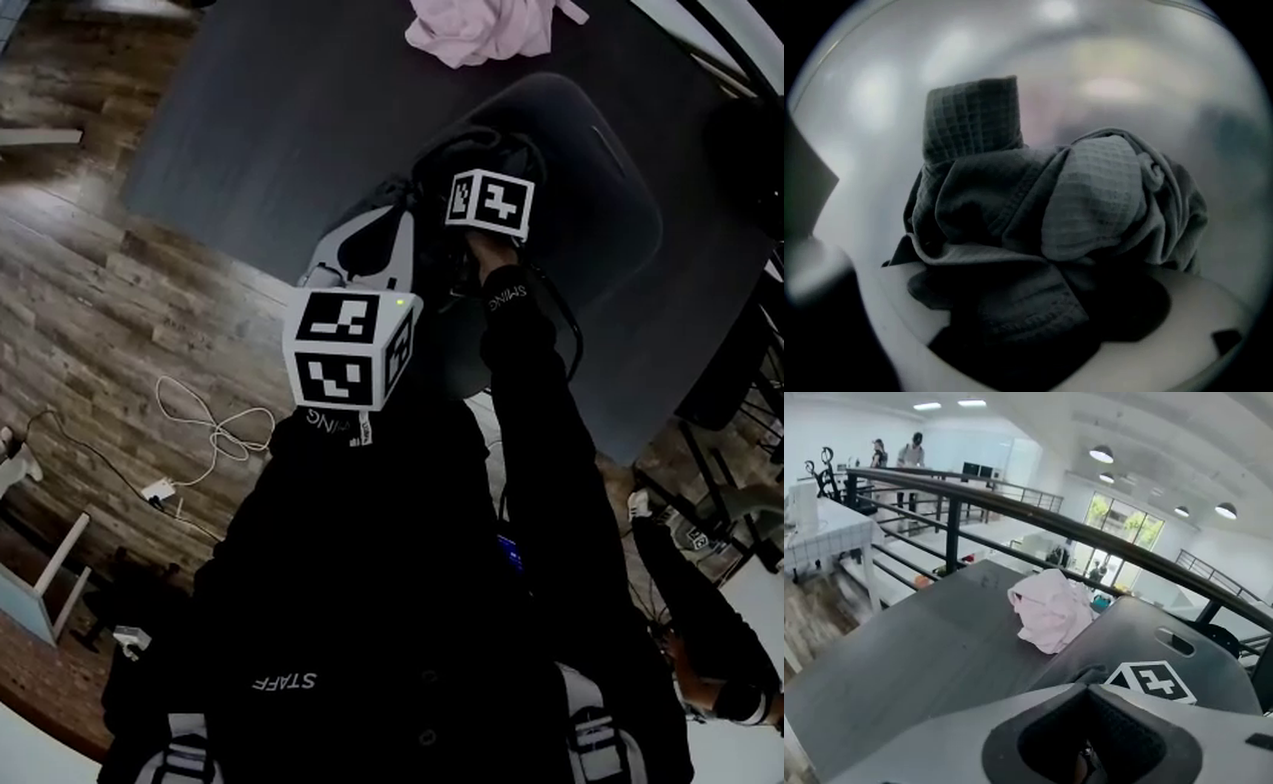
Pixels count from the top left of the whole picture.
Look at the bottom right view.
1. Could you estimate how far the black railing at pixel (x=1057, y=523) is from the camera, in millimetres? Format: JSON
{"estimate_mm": 746}
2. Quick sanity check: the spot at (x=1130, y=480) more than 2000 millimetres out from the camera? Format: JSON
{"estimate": true}
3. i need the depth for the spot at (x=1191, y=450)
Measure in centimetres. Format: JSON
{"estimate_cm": 257.5}
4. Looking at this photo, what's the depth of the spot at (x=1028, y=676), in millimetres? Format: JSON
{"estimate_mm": 379}
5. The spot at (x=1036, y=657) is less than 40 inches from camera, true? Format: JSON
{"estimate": true}
